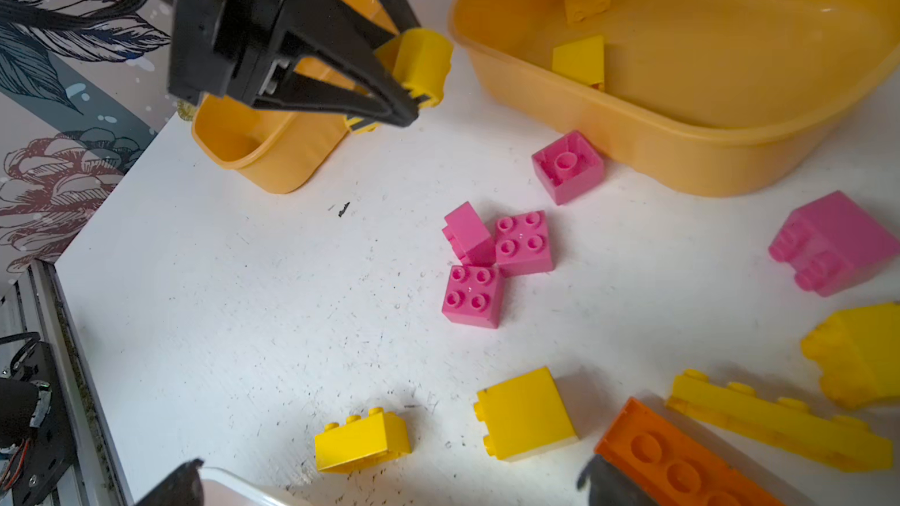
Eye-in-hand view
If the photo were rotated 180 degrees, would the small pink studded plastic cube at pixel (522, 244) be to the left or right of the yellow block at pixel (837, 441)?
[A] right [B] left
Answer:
A
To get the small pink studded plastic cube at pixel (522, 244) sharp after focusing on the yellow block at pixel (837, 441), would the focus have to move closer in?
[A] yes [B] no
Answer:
B
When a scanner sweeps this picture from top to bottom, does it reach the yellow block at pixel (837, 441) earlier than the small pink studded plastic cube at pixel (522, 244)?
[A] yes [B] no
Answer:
B
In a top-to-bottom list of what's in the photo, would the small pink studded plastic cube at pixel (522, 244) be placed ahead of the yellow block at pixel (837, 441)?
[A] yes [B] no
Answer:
A
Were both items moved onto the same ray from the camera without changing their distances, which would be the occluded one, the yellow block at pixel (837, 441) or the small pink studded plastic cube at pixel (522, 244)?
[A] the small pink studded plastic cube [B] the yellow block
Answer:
A
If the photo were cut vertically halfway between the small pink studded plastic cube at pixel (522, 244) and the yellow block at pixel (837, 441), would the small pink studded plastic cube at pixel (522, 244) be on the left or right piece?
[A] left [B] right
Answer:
A
